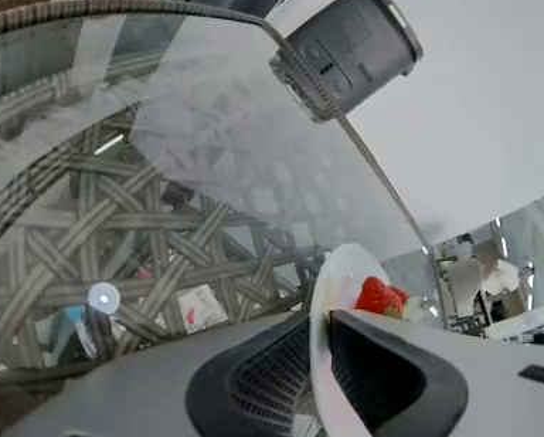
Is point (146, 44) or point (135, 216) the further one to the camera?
point (146, 44)

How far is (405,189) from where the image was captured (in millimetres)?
1930

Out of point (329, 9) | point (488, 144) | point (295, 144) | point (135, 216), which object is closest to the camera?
point (135, 216)

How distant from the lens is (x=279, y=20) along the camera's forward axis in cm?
117.6

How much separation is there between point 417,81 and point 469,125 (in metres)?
0.655

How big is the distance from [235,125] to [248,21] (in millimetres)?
200

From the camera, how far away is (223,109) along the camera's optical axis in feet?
0.474

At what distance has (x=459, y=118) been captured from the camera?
1272 millimetres

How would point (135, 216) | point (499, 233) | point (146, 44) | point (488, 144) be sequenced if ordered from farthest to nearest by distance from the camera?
point (499, 233)
point (488, 144)
point (146, 44)
point (135, 216)

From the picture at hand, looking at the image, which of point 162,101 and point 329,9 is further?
point 329,9

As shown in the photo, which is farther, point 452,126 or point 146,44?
point 452,126

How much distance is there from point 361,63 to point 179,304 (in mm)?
1215

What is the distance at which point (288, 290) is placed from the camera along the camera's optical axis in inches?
4.97

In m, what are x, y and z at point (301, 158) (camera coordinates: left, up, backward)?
(-0.026, 0.056, -0.194)

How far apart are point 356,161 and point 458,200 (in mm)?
2445

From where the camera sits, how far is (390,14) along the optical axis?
0.637 meters

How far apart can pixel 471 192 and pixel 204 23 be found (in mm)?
2678

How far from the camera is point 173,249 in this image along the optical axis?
9.3cm

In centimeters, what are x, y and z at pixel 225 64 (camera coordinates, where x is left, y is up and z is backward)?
(4.6, 13.2, -16.4)

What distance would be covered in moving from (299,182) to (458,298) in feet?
5.376

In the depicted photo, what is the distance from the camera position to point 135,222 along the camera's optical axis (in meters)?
0.086

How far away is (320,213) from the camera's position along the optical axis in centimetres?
18.1

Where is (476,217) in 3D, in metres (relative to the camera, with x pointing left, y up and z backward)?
(-2.473, -0.022, -1.873)
